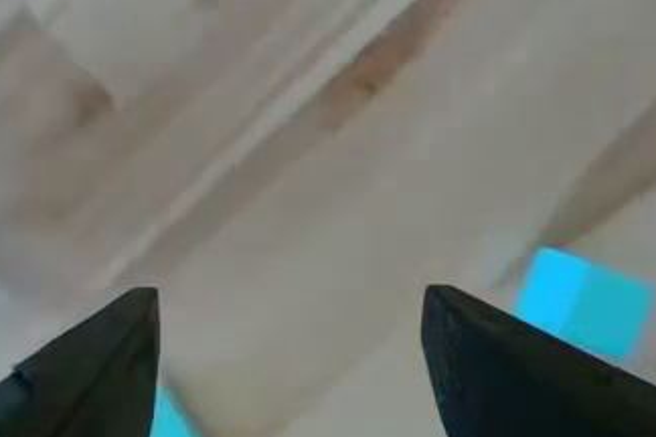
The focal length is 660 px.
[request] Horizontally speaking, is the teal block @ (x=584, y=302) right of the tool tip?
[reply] Yes
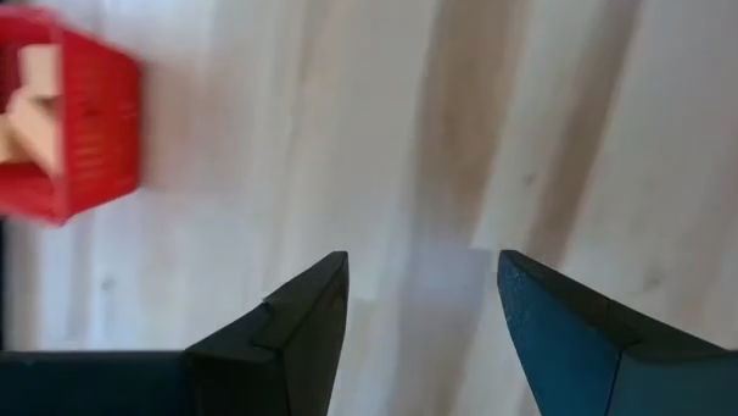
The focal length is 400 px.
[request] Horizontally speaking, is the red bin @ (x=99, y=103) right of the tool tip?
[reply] No
